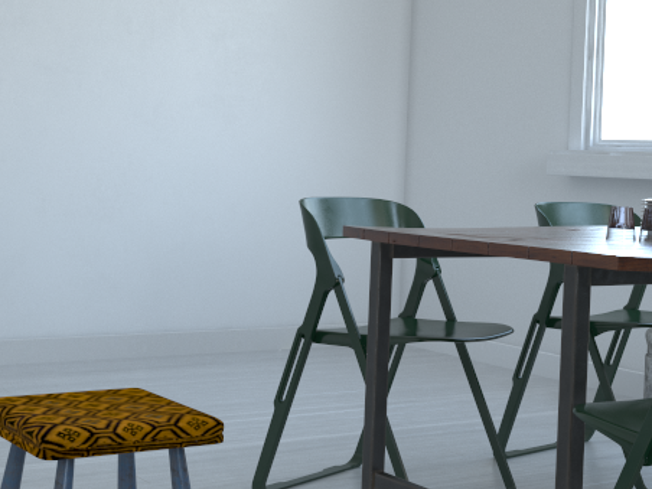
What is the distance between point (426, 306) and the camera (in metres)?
7.84

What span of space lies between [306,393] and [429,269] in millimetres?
1819

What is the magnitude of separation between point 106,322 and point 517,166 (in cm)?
243

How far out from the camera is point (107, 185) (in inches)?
271

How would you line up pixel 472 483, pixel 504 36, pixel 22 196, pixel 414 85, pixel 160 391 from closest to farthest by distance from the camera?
pixel 472 483 → pixel 160 391 → pixel 22 196 → pixel 504 36 → pixel 414 85

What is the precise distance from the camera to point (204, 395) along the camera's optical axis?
599 cm

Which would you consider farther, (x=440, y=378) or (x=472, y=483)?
(x=440, y=378)

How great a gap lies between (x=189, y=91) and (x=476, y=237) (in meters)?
3.90

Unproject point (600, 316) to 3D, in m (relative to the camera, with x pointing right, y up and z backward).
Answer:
(1.06, -0.27, -4.96)

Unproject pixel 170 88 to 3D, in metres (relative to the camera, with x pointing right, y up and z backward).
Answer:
(-0.86, 0.86, -7.05)

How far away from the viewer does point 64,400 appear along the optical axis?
287cm

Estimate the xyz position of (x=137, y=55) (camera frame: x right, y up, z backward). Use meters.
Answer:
(-1.03, 1.03, -6.91)

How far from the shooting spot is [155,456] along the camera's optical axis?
4.76m

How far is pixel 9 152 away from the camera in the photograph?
656 centimetres

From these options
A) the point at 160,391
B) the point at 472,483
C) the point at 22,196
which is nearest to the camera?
the point at 472,483

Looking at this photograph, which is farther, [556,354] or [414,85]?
[414,85]

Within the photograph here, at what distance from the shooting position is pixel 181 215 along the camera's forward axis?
7.14 metres

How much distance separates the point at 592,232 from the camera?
404 cm

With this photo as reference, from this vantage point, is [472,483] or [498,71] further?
[498,71]

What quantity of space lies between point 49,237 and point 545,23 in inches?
115

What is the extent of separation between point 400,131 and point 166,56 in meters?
1.68

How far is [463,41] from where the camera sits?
7533 millimetres

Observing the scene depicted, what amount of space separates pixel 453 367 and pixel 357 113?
66.0 inches
